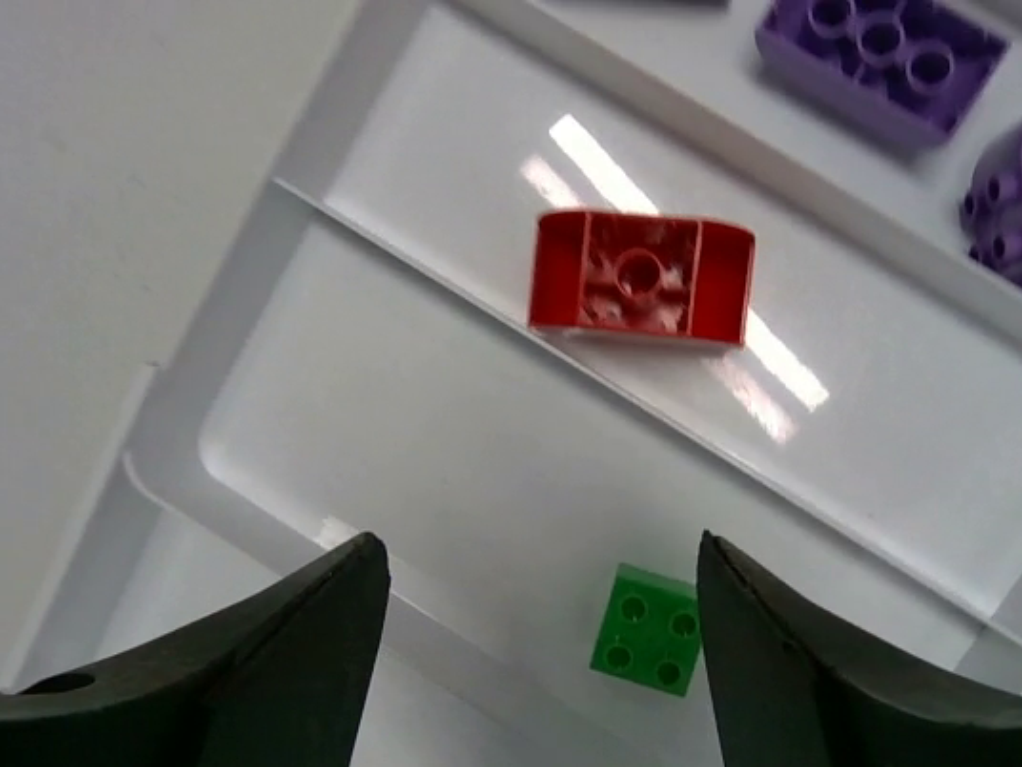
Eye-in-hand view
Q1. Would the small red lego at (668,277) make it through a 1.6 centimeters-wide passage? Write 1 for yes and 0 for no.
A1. 0

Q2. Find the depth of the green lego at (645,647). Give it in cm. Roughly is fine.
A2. roughly 23 centimeters

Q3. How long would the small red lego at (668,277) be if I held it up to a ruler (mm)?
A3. roughly 60 millimeters

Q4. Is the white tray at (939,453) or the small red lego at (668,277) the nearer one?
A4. the small red lego

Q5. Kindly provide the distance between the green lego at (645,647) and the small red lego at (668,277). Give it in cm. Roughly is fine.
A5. roughly 11 centimeters

